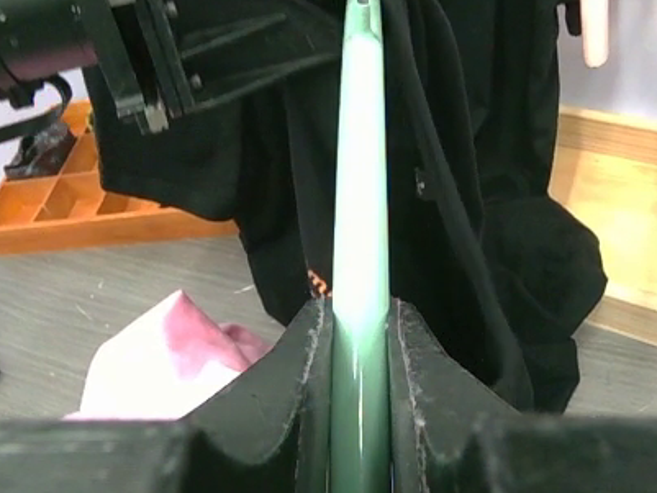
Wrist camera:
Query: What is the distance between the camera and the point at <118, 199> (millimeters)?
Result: 829 mm.
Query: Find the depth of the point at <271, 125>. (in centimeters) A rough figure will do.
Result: 54 cm.
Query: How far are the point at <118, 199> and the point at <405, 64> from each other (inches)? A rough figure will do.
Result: 27 in.
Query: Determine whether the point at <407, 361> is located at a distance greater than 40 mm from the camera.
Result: Yep.
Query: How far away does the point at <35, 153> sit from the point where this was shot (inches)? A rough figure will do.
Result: 35 in.
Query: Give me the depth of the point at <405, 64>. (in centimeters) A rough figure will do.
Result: 20 cm.
